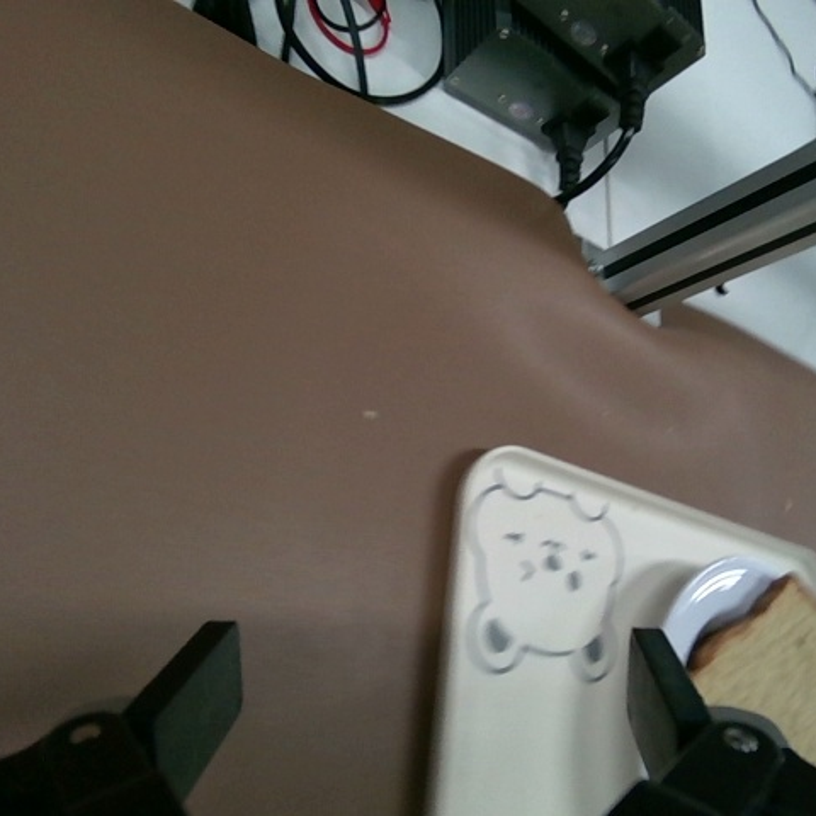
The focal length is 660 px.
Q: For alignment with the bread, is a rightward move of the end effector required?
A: Yes.
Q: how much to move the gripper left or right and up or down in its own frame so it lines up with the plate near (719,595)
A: 6.1 in to the right, 2.6 in down.
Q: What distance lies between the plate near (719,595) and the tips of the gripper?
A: About 11.1 in.
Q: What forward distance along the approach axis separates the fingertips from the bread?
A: About 8.6 in.
